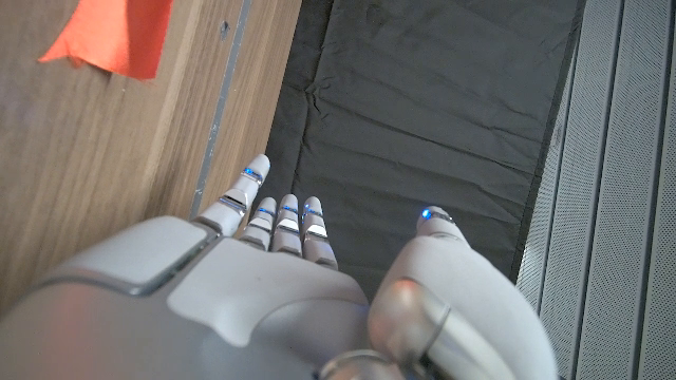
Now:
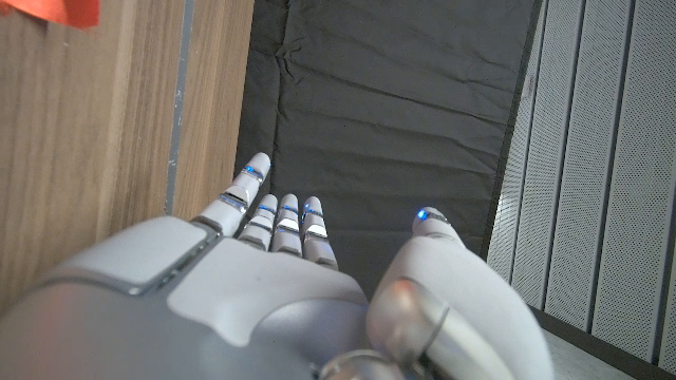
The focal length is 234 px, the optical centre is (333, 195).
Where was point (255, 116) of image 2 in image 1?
[280, 145]
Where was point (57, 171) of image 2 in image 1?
[94, 203]
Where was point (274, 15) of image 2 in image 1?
[308, 55]
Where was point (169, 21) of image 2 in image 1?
[215, 65]
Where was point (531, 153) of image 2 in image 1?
[559, 204]
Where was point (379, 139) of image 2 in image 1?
[399, 178]
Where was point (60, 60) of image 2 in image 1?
[116, 104]
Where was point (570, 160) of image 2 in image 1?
[604, 213]
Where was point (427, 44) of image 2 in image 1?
[452, 91]
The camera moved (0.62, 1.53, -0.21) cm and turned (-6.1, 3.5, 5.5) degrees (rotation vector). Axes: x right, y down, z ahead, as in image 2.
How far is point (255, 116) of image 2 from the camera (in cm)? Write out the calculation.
Same point in image 1: (280, 145)
Lens distortion: small
With the camera's turn undone = (280, 145) rotated by (6.1, -3.5, -5.5) degrees = (257, 124)
Shift in y = 124 - 116 = 8 px, too small to triangulate
Depth ≈ 57.7 cm
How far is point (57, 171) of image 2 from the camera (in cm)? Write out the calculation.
Same point in image 1: (94, 203)
Lens distortion: small
With the camera's turn undone = (94, 203) rotated by (6.1, -3.5, -5.5) degrees = (65, 203)
Shift in y = 203 - 171 = 32 px
Pixels from centre = 203 - 195 = 8 px
Depth = (focal length · move down - pixels from centre · move ahead) / shift = (234 · 1.53 - 8 · (-0.21)) / 32 = (358.02 - (-1.68)) / 32 = 359.7 / 32 = 11.2 cm
